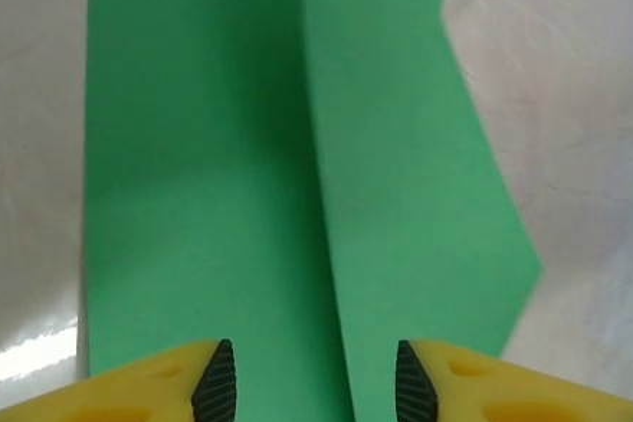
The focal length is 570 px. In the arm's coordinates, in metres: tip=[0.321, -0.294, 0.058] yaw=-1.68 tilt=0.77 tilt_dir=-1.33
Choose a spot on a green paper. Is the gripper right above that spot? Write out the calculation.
Green paper: at (205, 231)
Spot straight below the gripper: (192, 292)
Offset right in the picture ≈ 0.004 m
Offset up in the picture ≈ 0.013 m
Picture right, in the arm's axes = (cos(yaw), sin(yaw)) = (cos(-1.68), sin(-1.68)) = (-0.109, -0.994)
Picture up, in the arm's axes = (-sin(yaw), cos(yaw)) = (0.994, -0.109)
Move = offset right × picture right + offset up × picture up = 0.004 × (-0.109, -0.994) + 0.013 × (0.994, -0.109) = (0.012, -0.005) m
Goal = tip + move = (0.321, -0.294) + (0.012, -0.005) = (0.333, -0.299) m
Length of the move = √(0.012² + (-0.005)²) = 0.013 m
Lined up (within 0.02 m)? 0.013 < 0.02, so yes
